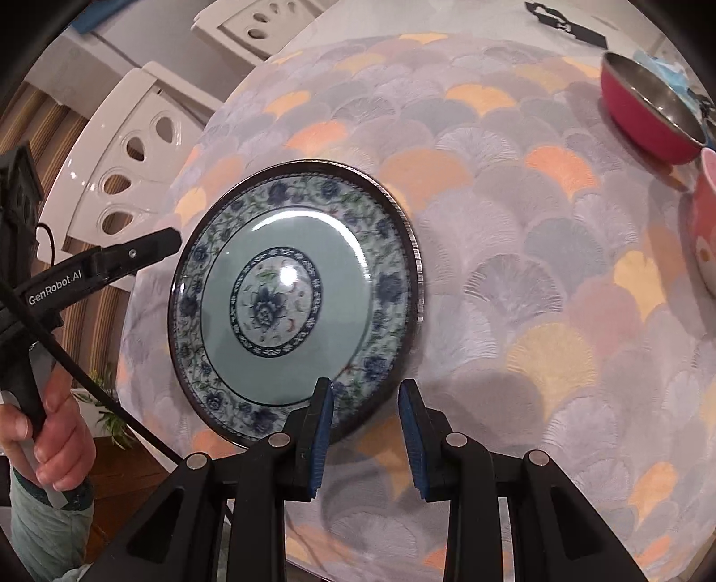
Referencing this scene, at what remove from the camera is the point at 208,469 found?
0.058 meters

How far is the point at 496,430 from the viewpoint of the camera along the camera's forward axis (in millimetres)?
121

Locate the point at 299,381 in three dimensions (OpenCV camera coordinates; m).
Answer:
(-0.032, 0.034, 0.141)

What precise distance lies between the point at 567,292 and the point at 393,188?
0.402 ft

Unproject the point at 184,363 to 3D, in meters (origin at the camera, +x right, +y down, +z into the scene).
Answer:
(-0.119, 0.031, 0.158)

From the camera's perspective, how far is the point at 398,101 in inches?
6.83

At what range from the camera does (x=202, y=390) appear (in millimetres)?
153

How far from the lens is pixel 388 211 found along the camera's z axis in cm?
13.2

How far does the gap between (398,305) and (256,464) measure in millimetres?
90

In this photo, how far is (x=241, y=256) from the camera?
0.167m

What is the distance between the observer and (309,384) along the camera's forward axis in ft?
0.455

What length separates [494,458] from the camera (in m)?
0.065

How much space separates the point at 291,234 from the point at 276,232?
0.46 inches

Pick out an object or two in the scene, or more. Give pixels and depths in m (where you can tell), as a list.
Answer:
- fan-patterned cloth-covered worktop (515, 278): 0.131 m
- red metal-lined bowl (645, 108)
- pink bowl (705, 233)
- round blue-and-white floral plate (296, 300): 0.152 m

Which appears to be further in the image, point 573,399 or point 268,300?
point 268,300

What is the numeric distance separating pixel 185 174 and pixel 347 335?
10.77 inches

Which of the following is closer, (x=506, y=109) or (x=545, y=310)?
(x=545, y=310)

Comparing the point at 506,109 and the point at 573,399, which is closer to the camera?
the point at 573,399
